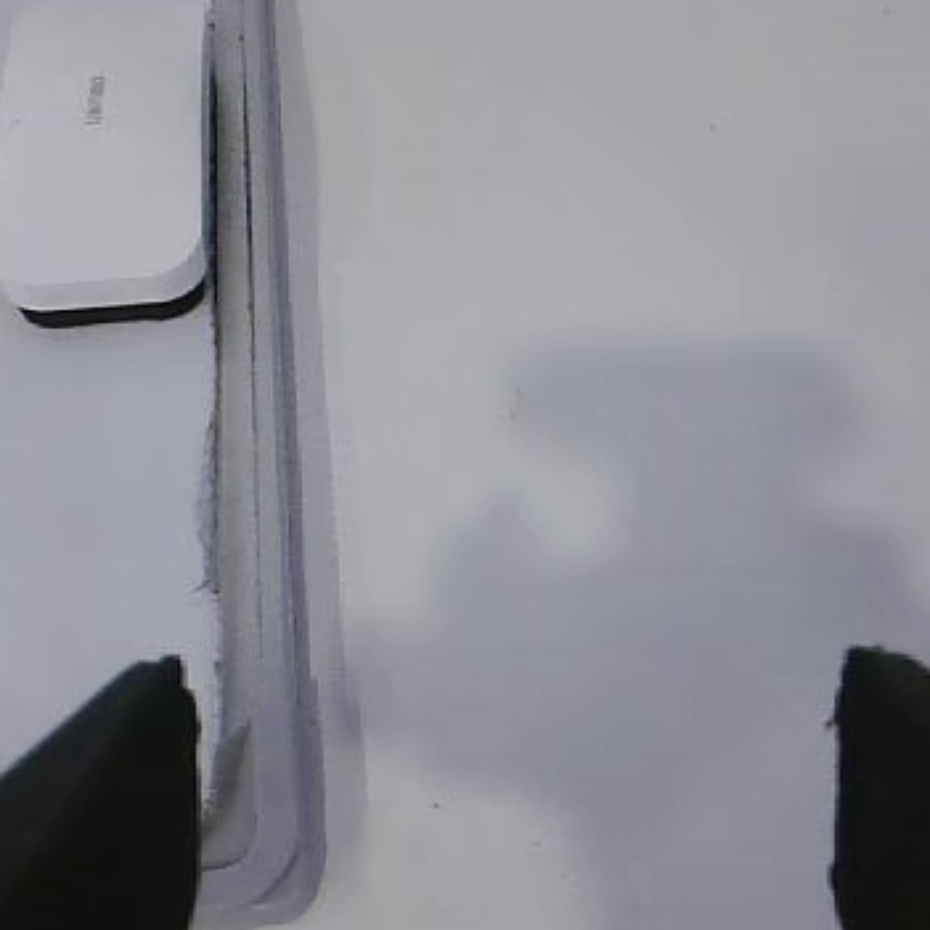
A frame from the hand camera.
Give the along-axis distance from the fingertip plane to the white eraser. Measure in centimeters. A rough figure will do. 29 cm more.
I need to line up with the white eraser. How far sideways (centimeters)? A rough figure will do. That's 12 cm left.
